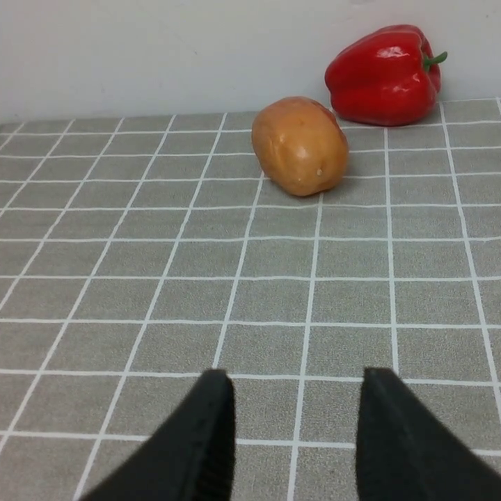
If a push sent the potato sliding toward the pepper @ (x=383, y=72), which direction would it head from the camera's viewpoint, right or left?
Right.
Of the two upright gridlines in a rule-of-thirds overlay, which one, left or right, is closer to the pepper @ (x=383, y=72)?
Right.
